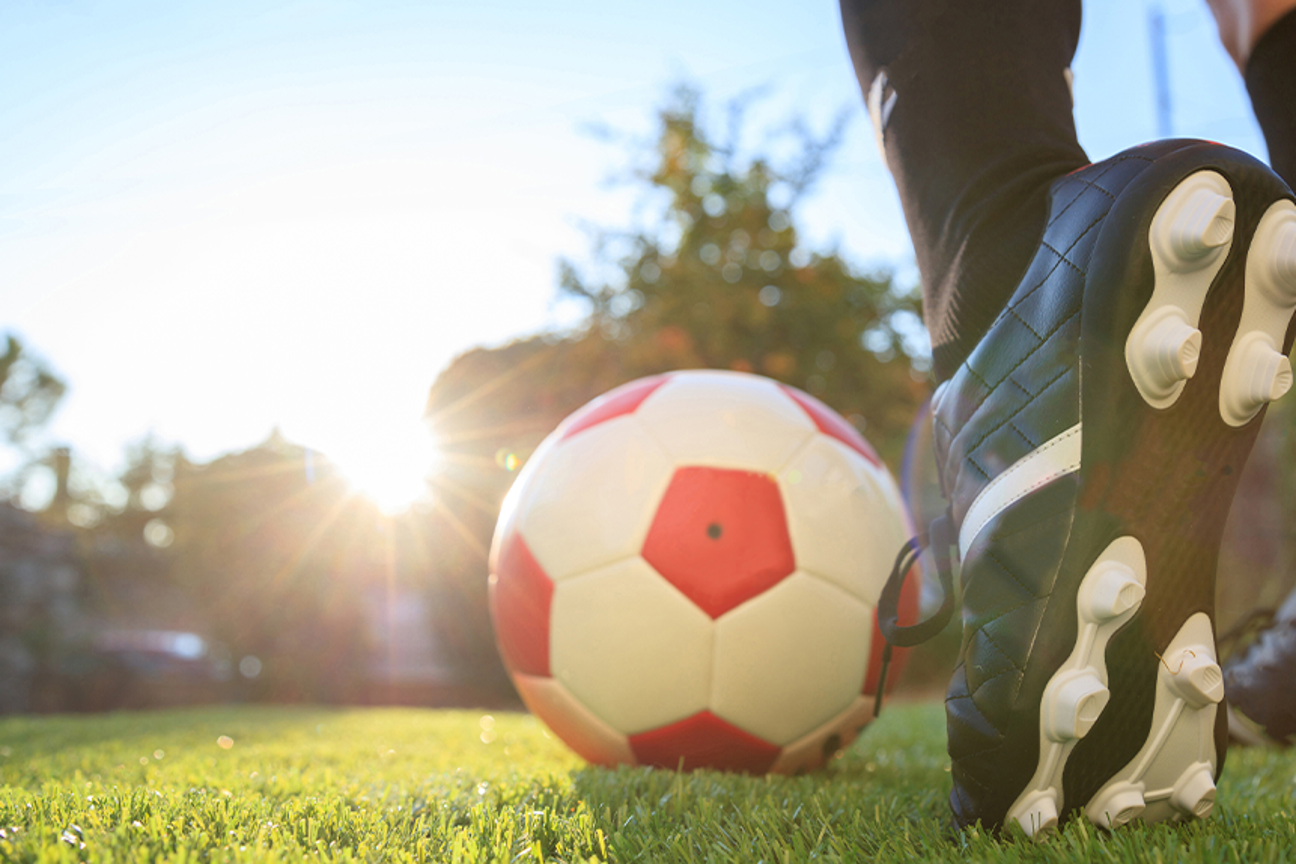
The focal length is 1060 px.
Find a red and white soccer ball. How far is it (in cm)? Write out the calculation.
Location: (697, 577)
Edge pixels: (524, 696), (875, 455)
Apparent span = √((875 − 524)² + (696 − 455)²) = 426 px
True span ≈ 24.3 cm
Depth = focal length × true span / apparent span = 1060 × 24.3 / 426 = 60.5 cm
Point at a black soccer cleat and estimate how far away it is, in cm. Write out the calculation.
Location: (1110, 486)
Edge pixels: (1028, 834), (1191, 140)
Apparent span = √((1191 − 1028)² + (834 − 140)²) = 713 px
True span ≈ 23.7 cm
Depth = focal length × true span / apparent span = 1060 × 23.7 / 713 = 35.2 cm
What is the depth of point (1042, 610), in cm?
34.5
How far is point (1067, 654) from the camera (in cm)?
34.3
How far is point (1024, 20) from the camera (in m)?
0.435
